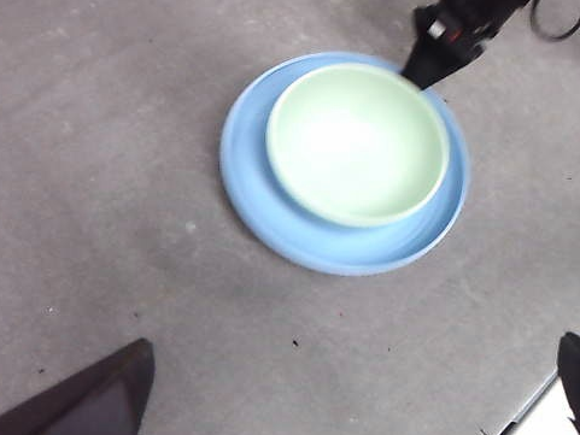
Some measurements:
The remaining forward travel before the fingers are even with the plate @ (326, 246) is 299 millimetres.
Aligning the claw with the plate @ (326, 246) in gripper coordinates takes 27 millimetres left and 103 millimetres down.
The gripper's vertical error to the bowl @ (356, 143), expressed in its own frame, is 36 millimetres down.
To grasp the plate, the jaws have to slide left.
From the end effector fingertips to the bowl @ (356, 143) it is 378 millimetres.
